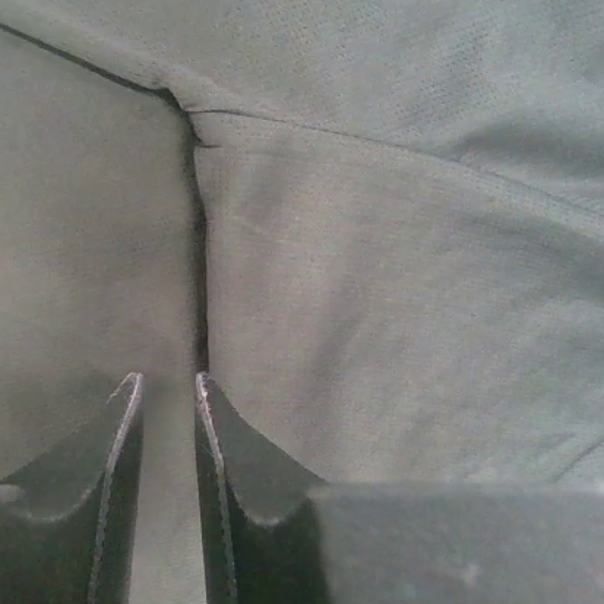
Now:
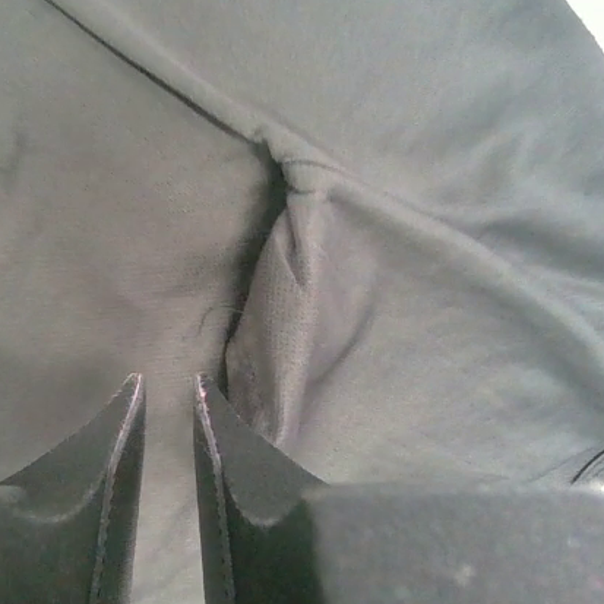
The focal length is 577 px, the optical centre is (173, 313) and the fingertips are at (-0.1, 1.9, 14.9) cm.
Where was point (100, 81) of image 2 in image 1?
out of view
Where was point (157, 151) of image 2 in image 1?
[61, 121]
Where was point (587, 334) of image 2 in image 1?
out of view
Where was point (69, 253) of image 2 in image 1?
[2, 253]
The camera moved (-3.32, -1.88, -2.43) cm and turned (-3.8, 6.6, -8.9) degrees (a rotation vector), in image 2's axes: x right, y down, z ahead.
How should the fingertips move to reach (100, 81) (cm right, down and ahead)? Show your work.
Same point in image 1: out of view, so can't triangulate
Depth ≈ 16.1 cm
Right of the camera = (x − centre x) × depth ÷ focal length = (100 − 173) × 16.1 ÷ 577 = -2.0 cm
Down from the camera = (y − centre y) × depth ÷ focal length = (81 − 313) × 16.1 ÷ 577 = -6.5 cm
From the fingertips = (right, down, depth) − fingertips = (-2.0, -6.5, 16.1) − (-0.1, 1.9, 14.9) = (-1.9, -8.4, 1.2) cm
Between the fingers? no
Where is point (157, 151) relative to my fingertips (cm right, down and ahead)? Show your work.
Same point in image 1: (61, 121)
Lens distortion: small
With the camera's turn undone = (61, 121) rotated by (3.8, -6.6, 8.9) degrees = (23, 50)
Disparity in x = 23 − 157 = -134 px
Pixels from centre = 23 − 173 = -150 px
Depth = (focal length × move right − pixels from centre × move ahead) ÷ disparity = (577 × (-3.32) − (-150) × (-2.43)) ÷ (-134) = (-1915.64 − 364.5) ÷ (-134) = -2280.14 ÷ (-134) = 17.0 cm
Right of the camera = (x − centre x) × depth ÷ focal length = (157 − 173) × 17.0 ÷ 577 = -0.5 cm
Down from the camera = (y − centre y) × depth ÷ focal length = (151 − 313) × 17.0 ÷ 577 = -4.8 cm
From the fingertips = (right, down, depth) − fingertips = (-0.5, -4.8, 17.0) − (-0.1, 1.9, 14.9) = (-0.4, -6.7, 2.1) cm
Between the fingers? no
